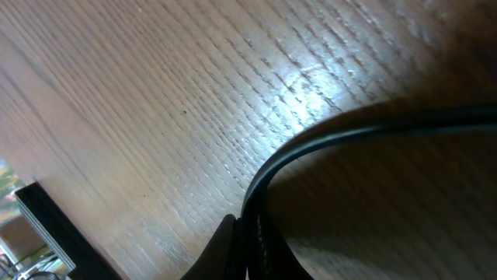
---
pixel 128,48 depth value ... 9.3 cm
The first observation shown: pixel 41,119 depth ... 18.1 cm
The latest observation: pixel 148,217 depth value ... 15.3 cm
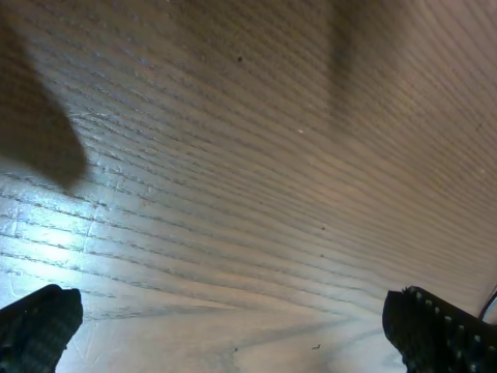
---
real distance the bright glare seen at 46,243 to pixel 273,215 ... 9.3 cm
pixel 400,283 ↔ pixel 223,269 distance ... 15.0 cm
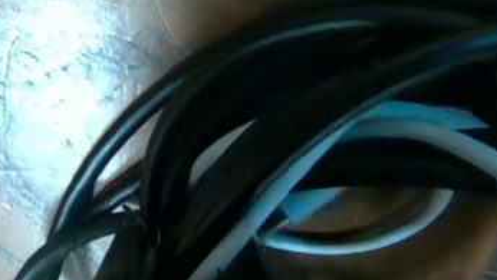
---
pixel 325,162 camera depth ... 8.6 cm
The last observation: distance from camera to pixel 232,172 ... 8.2 cm
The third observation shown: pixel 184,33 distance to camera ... 8.7 cm
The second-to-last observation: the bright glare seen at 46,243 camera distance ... 11.6 cm
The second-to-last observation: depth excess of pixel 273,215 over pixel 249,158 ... 2.1 cm
